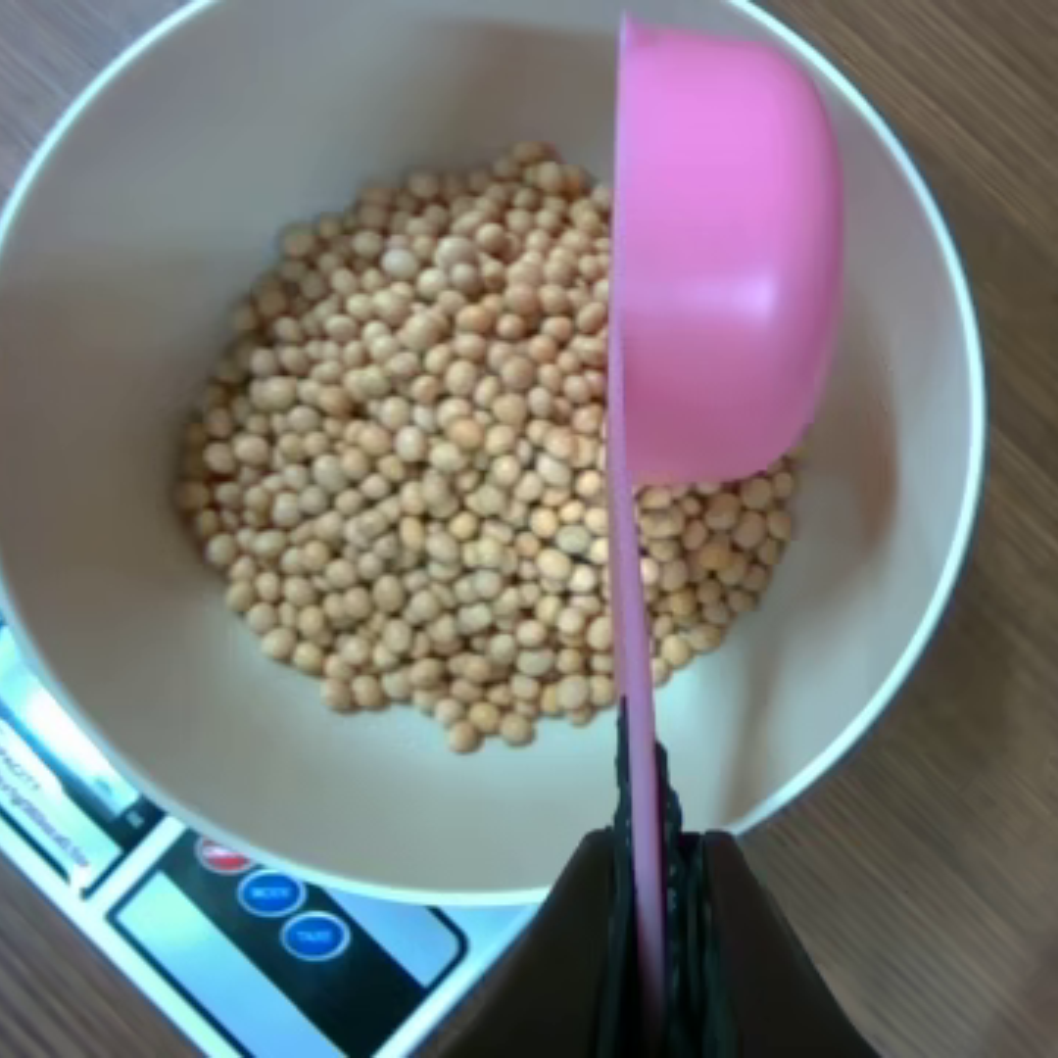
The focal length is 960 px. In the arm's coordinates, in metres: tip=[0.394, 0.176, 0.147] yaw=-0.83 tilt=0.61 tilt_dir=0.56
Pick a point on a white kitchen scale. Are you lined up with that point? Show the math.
White kitchen scale: at (292, 968)
Going straight down, the gripper lands at: (661, 877)
Offset right in the image ≈ -0.068 m
Offset up in the image ≈ -0.045 m
Image right, in the arm's axes = (cos(yaw), sin(yaw)) = (cos(-0.83), sin(-0.83)) = (0.675, -0.738)
Image up, in the arm's axes = (-sin(yaw), cos(yaw)) = (0.738, 0.675)
Move = offset right × image right + offset up × image up = -0.068 × (0.675, -0.738) + (-0.045) × (0.738, 0.675) = (-0.079, 0.020) m
New position = tip + move = (0.394, 0.176) + (-0.079, 0.020) = (0.315, 0.196) m
Length of the move = √((-0.079)² + 0.020²) = 0.081 m
Lined up (within 0.02 m)? 0.081 ≥ 0.02, so no
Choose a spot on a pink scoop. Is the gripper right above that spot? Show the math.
Pink scoop: at (727, 171)
Going straight down, the gripper lands at: (661, 877)
Offset right in the image ≈ 0.007 m
Offset up in the image ≈ 0.074 m
Image right, in the arm's axes = (cos(yaw), sin(yaw)) = (cos(-0.83), sin(-0.83)) = (0.675, -0.738)
Image up, in the arm's axes = (-sin(yaw), cos(yaw)) = (0.738, 0.675)
Move = offset right × image right + offset up × image up = 0.007 × (0.675, -0.738) + 0.074 × (0.738, 0.675) = (0.059, 0.045) m
New position = tip + move = (0.394, 0.176) + (0.059, 0.045) = (0.453, 0.221) m
Length of the move = √(0.059² + 0.045²) = 0.074 m
Lined up (within 0.02 m)? 0.074 ≥ 0.02, so no
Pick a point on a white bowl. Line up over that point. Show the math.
White bowl: at (277, 101)
Going straight down, the gripper lands at: (661, 877)
Offset right in the image ≈ -0.066 m
Offset up in the image ≈ 0.131 m
Image right, in the arm's axes = (cos(yaw), sin(yaw)) = (cos(-0.83), sin(-0.83)) = (0.675, -0.738)
Image up, in the arm's axes = (-sin(yaw), cos(yaw)) = (0.738, 0.675)
Move = offset right × image right + offset up × image up = -0.066 × (0.675, -0.738) + 0.131 × (0.738, 0.675) = (0.052, 0.137) m
New position = tip + move = (0.394, 0.176) + (0.052, 0.137) = (0.446, 0.313) m
Length of the move = √(0.052² + 0.137²) = 0.147 m
Lined up before moving (within 0.02 m)? 0.147 ≥ 0.02, so no
